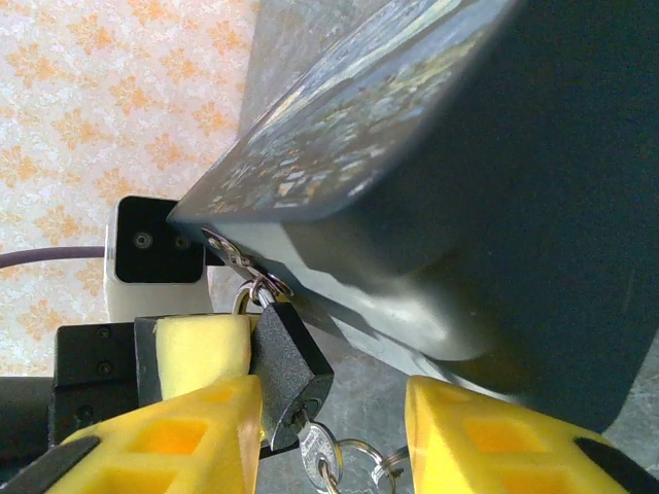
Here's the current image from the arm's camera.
Prompt: In top-left-origin pixel coordinates, is the y of the key located at (x=313, y=446) minus the y of the padlock located at (x=290, y=362) positive or negative?
Response: Positive.

Prompt: Which side of the image, left or right, is nearer to the blue tin located at (x=463, y=206)?
Response: Right.

